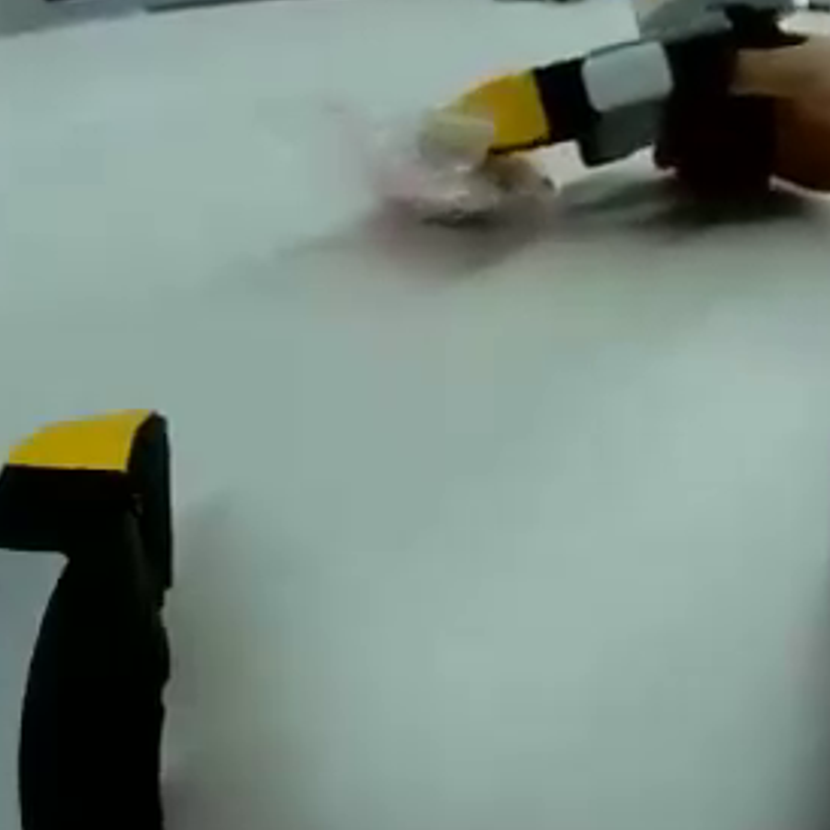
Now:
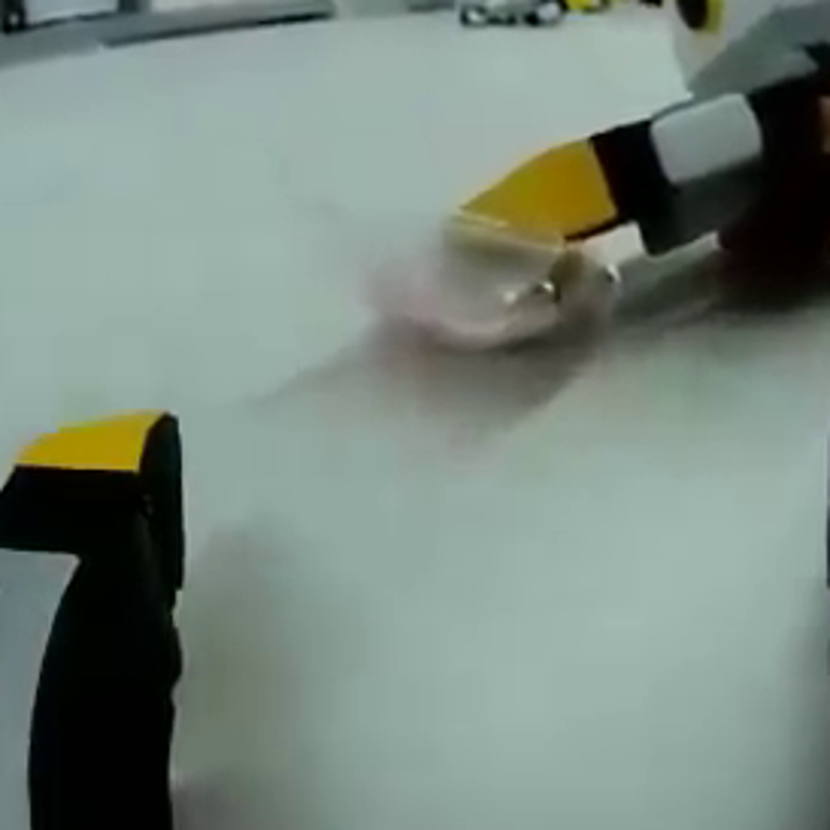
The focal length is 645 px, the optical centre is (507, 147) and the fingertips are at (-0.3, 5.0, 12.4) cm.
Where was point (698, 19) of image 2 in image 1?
out of view
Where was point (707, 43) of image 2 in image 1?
out of view
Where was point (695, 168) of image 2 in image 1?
[616, 99]
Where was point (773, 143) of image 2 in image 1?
[681, 82]
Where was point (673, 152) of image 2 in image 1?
[599, 86]
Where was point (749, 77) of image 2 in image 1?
[674, 28]
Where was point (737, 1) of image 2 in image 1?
out of view
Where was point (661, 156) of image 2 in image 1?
[589, 88]
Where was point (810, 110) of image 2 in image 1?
[728, 59]
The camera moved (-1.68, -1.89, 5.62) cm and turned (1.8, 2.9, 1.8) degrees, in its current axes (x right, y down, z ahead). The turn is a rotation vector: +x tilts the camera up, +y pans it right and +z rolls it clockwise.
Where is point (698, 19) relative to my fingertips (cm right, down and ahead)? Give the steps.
Match in image 1: out of view, so can't triangulate
Depth ≈ 21.1 cm
Right of the camera ≈ 6.5 cm
Down from the camera ≈ -4.4 cm
From the fingertips = (right, down, depth) - fingertips = (6.5, -4.4, 21.1) - (-0.3, 5.0, 12.4) = (6.8, -9.4, 8.7) cm
Between the fingers? no
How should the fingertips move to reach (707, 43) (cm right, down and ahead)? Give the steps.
Match in image 1: out of view, so can't triangulate
Depth ≈ 20.6 cm
Right of the camera ≈ 6.7 cm
Down from the camera ≈ -3.5 cm
From the fingertips = (right, down, depth) - fingertips = (6.7, -3.5, 20.6) - (-0.3, 5.0, 12.4) = (7.0, -8.5, 8.2) cm
Between the fingers? no
